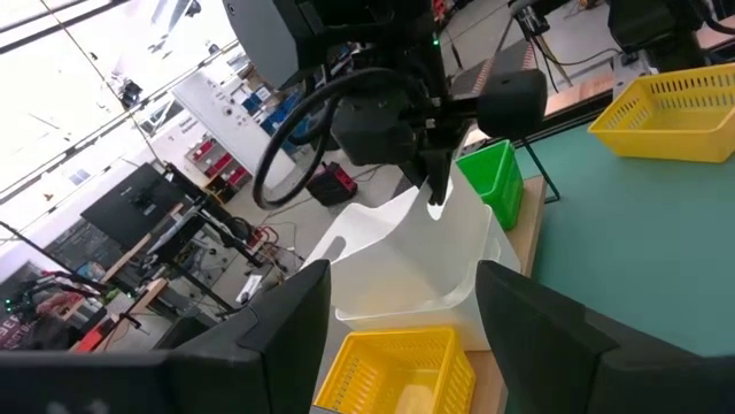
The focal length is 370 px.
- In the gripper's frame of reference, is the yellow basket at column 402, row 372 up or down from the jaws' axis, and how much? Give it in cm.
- Down 28.5 centimeters.
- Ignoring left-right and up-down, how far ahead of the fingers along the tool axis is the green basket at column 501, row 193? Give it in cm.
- 35.6 centimeters.
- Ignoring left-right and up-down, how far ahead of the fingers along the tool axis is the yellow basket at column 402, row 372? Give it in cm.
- 26.3 centimeters.
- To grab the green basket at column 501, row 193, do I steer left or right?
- Right.
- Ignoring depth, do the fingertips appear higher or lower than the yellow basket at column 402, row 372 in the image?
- Higher.
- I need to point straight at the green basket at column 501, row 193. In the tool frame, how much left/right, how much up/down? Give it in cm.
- Right 15.4 centimeters and down 8.6 centimeters.
